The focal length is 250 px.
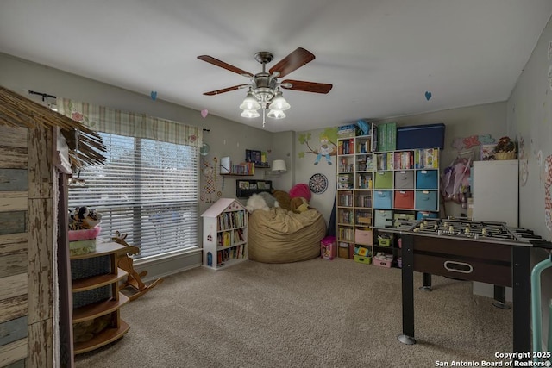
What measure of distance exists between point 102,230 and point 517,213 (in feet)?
14.5

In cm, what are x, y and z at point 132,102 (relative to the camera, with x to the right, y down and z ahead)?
(-171, -97, 299)

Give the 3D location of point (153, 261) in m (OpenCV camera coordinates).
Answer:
(-1.54, 0.97, 3.13)

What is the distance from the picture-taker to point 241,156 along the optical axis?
4.48 meters

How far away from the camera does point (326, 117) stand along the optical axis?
4.07 meters

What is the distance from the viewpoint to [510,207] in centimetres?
261

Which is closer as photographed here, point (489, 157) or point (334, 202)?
point (489, 157)

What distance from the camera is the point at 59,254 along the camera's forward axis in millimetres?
1124

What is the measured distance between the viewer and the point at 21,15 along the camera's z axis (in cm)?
163

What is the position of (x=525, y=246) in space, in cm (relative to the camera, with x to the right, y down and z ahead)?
(147, 37, 147)

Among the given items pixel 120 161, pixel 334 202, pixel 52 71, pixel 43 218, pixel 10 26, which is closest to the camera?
pixel 43 218

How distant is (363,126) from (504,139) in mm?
1749

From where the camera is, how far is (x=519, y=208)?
257 centimetres

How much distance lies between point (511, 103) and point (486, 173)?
1031mm

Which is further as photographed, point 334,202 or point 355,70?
point 334,202

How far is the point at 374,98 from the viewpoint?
3191 millimetres

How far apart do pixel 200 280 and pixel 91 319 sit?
1.36m

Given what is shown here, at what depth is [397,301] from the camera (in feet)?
8.39

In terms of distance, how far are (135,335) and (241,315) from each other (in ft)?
2.77

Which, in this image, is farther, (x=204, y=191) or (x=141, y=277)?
(x=204, y=191)

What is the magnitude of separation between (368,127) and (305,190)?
5.25ft

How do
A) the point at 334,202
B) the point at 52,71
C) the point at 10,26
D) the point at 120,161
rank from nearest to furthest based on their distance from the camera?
the point at 10,26 < the point at 52,71 < the point at 120,161 < the point at 334,202

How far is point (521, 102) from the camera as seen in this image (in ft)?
8.22
